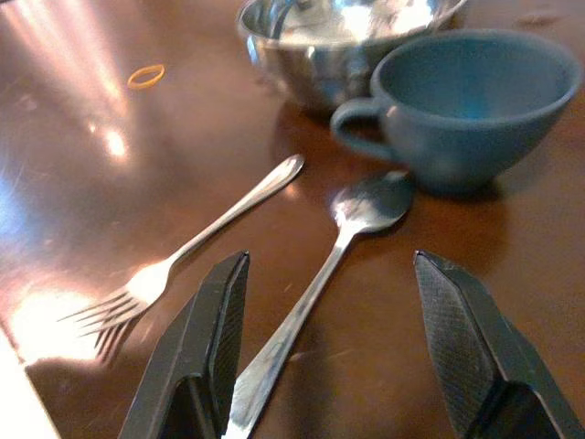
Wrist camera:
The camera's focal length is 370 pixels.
Between the surface at [571, 307] and the surface at [340, 262], the distance is 10.8 cm.
Between the surface at [21, 174] and the surface at [325, 263], the distance is 29.5 cm.
Between the surface at [547, 125] and the surface at [71, 197], the distance is 31.5 cm.
In terms of distance to the camera, between the surface at [21, 174] and the surface at [325, 263] the larger belongs to the surface at [21, 174].
Of the surface at [340, 262] and the surface at [71, 197], the more distant from the viewpoint is the surface at [71, 197].
As for the surface at [547, 125] and the surface at [196, 219], the farther away is the surface at [196, 219].
Looking through the camera, the surface at [571, 307] is about 16.8 cm away.
